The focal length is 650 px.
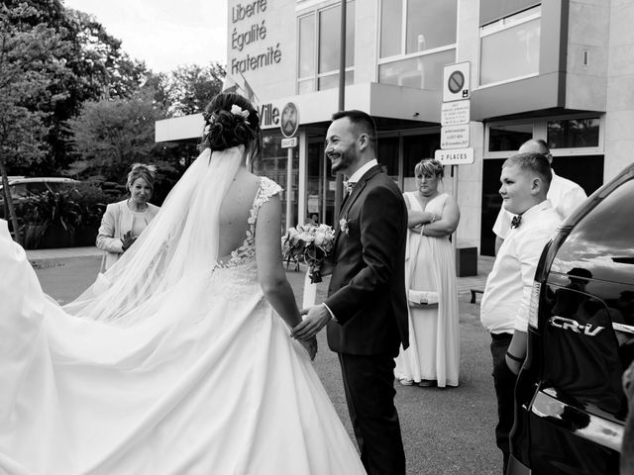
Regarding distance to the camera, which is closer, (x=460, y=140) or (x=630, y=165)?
(x=630, y=165)

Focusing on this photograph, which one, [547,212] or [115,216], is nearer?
[547,212]

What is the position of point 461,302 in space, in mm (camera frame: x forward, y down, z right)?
(10500, 1046, 2324)

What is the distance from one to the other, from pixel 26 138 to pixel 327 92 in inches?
345

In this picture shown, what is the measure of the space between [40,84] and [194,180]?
16.6m

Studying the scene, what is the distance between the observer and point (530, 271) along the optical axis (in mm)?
3428

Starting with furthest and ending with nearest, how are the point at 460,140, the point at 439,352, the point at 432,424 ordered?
the point at 460,140, the point at 439,352, the point at 432,424

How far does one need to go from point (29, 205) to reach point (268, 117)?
8186mm

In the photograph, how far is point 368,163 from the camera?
3.61m

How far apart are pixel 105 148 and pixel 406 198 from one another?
2980 cm

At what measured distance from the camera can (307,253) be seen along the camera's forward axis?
11.9 feet

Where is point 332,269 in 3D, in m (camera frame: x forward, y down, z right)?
(3.71, 0.18, 0.09)

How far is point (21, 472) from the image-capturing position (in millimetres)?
2594

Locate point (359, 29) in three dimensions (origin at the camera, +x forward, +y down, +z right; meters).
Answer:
(19.27, -6.17, 1.25)

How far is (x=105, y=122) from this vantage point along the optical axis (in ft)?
110

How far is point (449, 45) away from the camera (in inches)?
656

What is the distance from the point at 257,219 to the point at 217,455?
1.09 meters

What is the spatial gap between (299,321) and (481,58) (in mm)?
14012

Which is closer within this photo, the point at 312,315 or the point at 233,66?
the point at 312,315

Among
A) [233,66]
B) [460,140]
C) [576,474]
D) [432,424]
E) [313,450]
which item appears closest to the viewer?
[576,474]

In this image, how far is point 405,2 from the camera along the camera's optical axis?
1781cm

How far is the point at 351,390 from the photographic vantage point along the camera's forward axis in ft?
11.5

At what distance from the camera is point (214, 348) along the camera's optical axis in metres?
3.03
